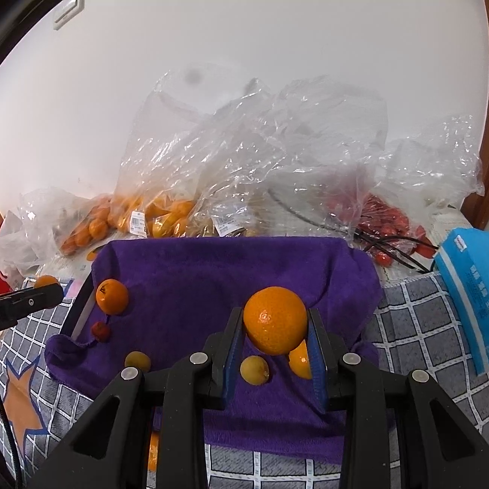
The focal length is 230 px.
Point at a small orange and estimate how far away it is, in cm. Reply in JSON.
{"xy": [275, 323], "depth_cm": 9.9}
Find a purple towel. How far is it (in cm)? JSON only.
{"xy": [186, 286], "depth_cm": 25.5}
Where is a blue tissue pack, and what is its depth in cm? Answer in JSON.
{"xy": [463, 267], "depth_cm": 18.2}
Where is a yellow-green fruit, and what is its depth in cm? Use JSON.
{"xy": [252, 369], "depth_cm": 16.9}
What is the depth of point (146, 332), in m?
0.213
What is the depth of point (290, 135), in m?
0.199
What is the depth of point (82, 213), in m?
0.298
